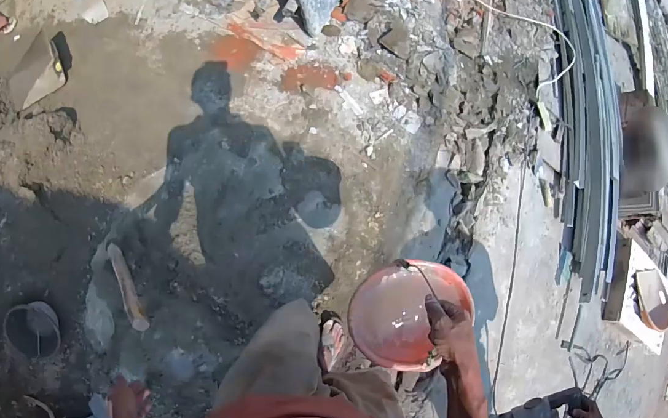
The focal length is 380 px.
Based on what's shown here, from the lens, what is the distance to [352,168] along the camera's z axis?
1501 mm

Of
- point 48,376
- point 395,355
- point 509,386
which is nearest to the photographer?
point 395,355

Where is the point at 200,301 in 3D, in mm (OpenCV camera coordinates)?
(-415, 282, 1100)

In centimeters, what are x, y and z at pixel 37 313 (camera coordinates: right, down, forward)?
(-104.6, 32.7, 99.9)

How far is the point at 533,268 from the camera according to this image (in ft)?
5.166

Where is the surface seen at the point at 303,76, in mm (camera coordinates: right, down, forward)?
(-118, -575, 1564)

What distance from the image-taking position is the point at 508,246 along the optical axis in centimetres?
155.4

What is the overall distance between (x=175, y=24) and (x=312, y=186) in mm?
1022

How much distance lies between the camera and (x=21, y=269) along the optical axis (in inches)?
41.19

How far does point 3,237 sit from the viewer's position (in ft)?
3.280

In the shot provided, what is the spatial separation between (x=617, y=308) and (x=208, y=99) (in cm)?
224.6

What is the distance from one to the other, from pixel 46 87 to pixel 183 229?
1007mm

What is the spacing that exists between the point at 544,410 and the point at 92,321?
1629 millimetres

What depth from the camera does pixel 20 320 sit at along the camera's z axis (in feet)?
3.354

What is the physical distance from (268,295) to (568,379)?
62.25 inches

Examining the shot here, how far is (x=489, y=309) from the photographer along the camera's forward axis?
1.481 metres

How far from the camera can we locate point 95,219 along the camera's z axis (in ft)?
4.173

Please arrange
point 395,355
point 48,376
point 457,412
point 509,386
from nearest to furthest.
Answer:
point 457,412, point 395,355, point 48,376, point 509,386

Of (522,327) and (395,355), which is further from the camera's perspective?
(522,327)

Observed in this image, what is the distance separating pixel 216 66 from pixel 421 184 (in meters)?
0.995

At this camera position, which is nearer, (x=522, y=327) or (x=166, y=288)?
(x=166, y=288)

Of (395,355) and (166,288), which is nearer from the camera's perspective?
(395,355)

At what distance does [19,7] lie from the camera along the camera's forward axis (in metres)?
1.334
